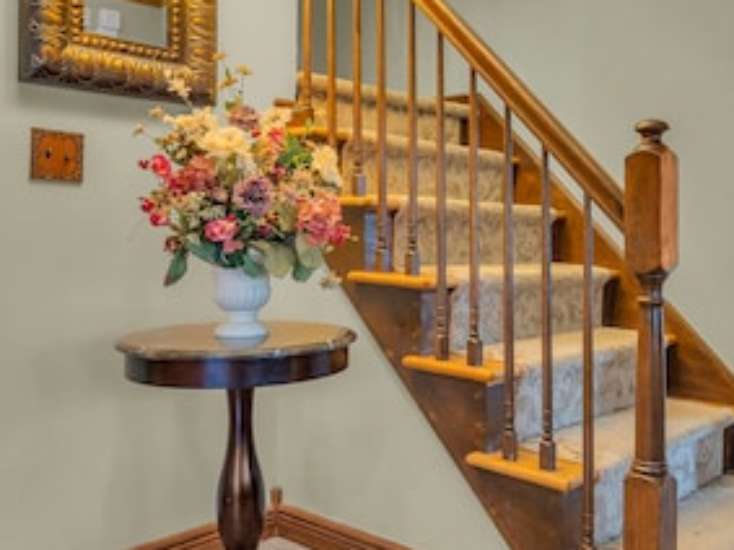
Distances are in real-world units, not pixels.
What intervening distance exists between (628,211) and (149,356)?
1088 mm

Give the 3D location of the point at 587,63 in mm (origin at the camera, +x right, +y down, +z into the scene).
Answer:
(837, -801, 2890)

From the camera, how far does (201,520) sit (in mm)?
2531

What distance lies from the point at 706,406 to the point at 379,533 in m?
1.14

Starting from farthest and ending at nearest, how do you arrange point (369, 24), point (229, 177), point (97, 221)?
point (369, 24), point (97, 221), point (229, 177)

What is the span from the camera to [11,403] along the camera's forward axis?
212 centimetres

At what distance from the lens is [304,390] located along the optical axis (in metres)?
2.60

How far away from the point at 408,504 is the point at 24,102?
1.48 m

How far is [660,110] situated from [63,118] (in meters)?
1.89

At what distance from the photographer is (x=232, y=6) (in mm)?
2479

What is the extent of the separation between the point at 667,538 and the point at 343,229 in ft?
3.26

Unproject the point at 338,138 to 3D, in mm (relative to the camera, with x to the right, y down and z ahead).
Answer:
(-79, -424, 2457)

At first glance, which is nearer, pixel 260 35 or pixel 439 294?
pixel 439 294

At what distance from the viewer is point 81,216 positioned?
7.28 feet

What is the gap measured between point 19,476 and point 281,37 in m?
1.49

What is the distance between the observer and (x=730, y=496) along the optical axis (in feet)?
7.60

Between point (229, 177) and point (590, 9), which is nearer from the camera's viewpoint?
point (229, 177)

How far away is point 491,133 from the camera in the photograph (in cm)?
333

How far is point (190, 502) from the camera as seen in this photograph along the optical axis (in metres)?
2.51

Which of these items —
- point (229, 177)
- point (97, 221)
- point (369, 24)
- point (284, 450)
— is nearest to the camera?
point (229, 177)

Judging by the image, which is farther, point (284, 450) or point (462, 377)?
point (284, 450)

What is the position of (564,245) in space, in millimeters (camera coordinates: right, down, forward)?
(800, -123, 3125)

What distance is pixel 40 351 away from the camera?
7.09ft
